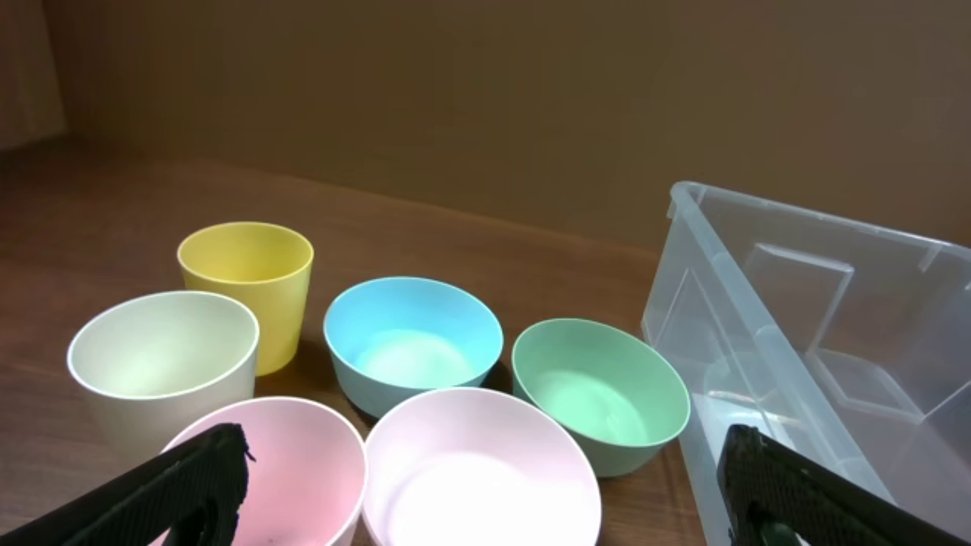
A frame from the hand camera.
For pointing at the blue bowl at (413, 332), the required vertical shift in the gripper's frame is down.
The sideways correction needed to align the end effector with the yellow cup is 165 millimetres to the left.
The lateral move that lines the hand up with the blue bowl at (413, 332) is 58 millimetres to the left.
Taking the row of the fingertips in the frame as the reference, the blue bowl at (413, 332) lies above it.
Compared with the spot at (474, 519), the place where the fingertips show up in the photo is higher.
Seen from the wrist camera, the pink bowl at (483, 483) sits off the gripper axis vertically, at 158 millimetres down.
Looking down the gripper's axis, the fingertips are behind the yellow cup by 234 millimetres.
